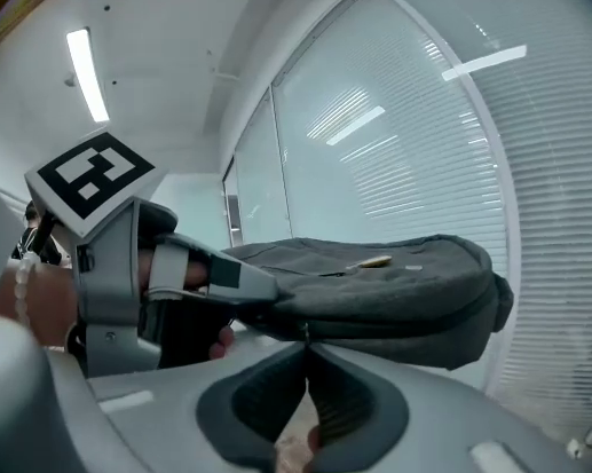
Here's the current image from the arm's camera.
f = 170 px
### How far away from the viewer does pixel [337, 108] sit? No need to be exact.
Around 0.78 m

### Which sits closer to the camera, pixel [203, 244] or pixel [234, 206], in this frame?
Pixel [203, 244]

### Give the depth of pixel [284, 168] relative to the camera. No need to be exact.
Around 1.22 m

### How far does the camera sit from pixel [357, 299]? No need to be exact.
Around 0.10 m

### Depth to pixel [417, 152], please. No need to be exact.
Around 0.51 m

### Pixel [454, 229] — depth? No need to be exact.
Around 0.43 m

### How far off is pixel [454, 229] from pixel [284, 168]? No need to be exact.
Around 1.08 m

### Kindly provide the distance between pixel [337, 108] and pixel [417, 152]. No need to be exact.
Around 0.50 m

